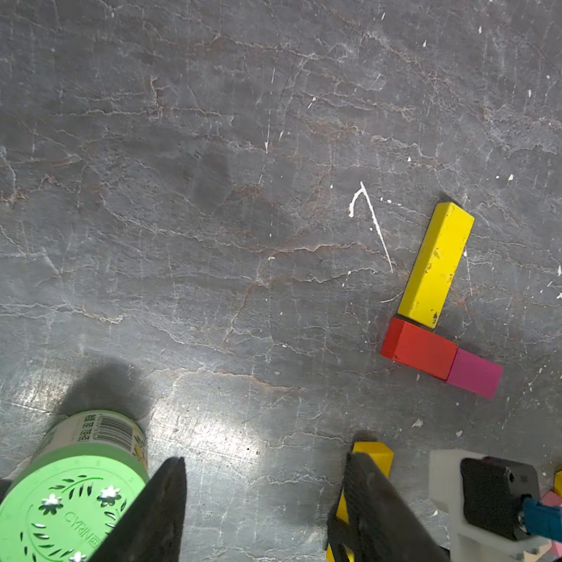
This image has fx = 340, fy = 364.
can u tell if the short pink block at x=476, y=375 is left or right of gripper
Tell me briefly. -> For the short pink block at x=476, y=375, it's right.
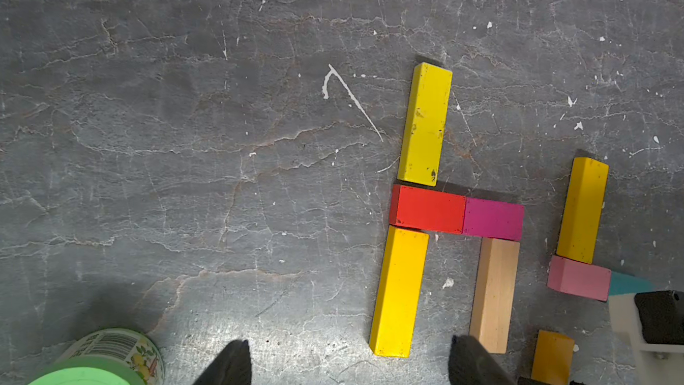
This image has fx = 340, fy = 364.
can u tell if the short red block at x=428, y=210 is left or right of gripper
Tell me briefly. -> For the short red block at x=428, y=210, it's right.
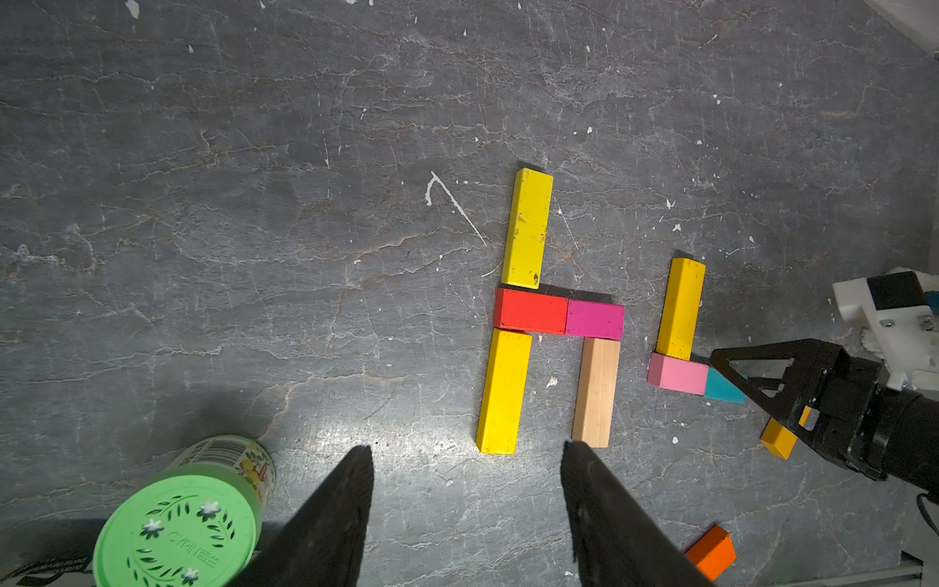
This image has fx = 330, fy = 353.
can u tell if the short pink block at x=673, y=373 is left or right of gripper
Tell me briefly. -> For the short pink block at x=673, y=373, it's right.
